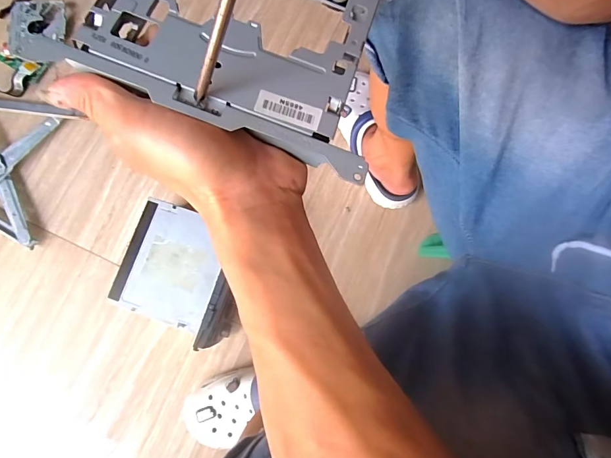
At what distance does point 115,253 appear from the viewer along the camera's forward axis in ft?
2.273

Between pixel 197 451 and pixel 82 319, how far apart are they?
0.322 meters

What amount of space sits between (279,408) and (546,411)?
0.817 ft

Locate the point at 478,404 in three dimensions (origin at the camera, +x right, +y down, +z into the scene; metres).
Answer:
(0.135, 0.138, 0.312)

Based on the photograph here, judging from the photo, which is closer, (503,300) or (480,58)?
(480,58)

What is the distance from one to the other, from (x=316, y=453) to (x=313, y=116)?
0.513 feet

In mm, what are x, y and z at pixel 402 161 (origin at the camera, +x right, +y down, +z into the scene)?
(149, -108, 588)

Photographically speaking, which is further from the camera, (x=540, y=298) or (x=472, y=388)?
(x=540, y=298)

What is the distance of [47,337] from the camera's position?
676 millimetres

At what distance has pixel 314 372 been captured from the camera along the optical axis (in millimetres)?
173

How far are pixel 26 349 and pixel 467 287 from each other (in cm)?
76.9

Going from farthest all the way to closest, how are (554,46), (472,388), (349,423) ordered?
(472,388) > (554,46) > (349,423)

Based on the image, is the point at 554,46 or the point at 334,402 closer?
the point at 334,402

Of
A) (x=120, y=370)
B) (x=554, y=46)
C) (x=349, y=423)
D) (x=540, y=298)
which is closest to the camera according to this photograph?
(x=349, y=423)

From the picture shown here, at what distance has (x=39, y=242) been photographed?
67.8cm

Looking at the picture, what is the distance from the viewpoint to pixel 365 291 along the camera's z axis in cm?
70.4

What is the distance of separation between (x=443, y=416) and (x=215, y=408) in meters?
0.439

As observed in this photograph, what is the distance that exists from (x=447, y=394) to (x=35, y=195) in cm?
77.2

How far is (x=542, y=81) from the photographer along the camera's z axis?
283mm

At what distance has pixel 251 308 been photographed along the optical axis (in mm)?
178

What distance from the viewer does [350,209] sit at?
73.5cm

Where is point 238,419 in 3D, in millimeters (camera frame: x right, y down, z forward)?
(-112, 312, 617)

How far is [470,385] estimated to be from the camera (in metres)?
0.324
